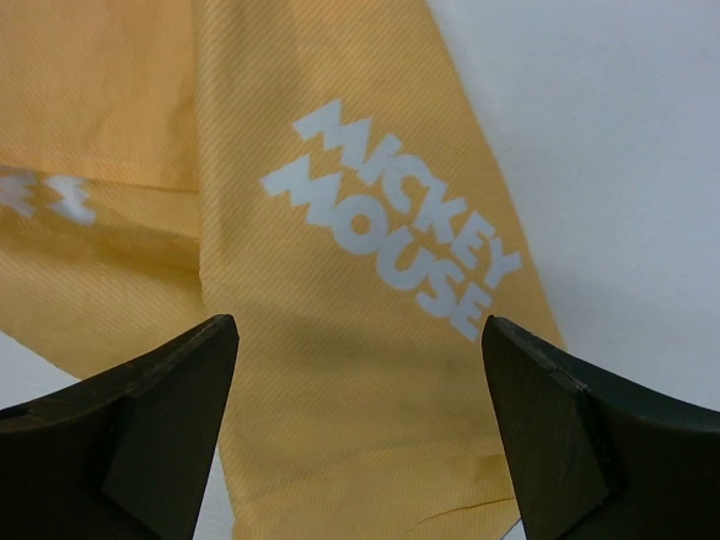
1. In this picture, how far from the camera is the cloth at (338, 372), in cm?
21.0
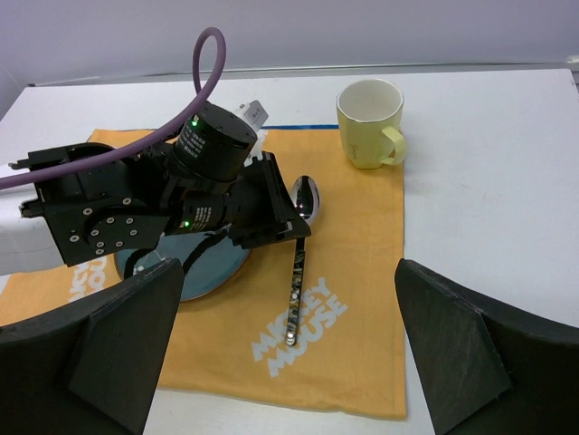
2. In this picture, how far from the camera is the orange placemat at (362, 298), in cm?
43.0
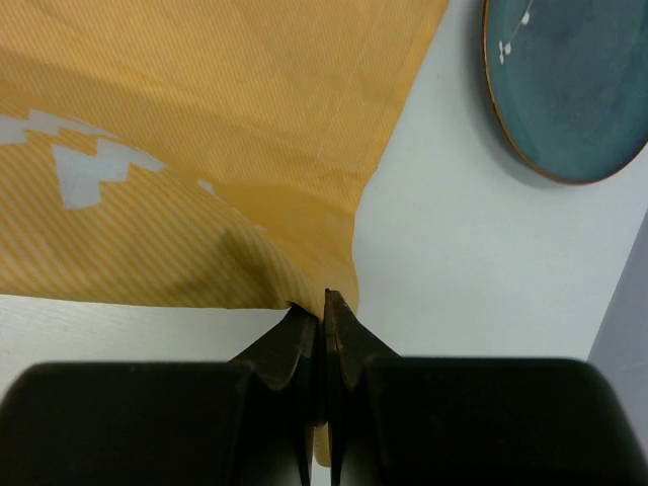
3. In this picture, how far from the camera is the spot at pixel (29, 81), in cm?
16.7
